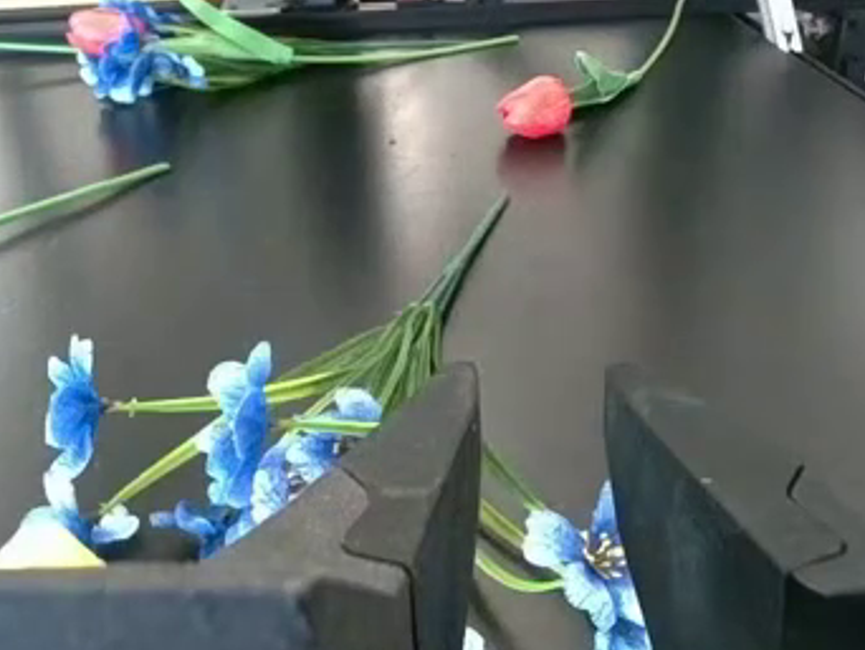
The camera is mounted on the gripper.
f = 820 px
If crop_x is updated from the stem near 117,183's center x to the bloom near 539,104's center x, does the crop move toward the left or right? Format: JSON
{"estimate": "right"}
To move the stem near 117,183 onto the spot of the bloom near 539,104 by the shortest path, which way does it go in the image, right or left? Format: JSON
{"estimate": "right"}
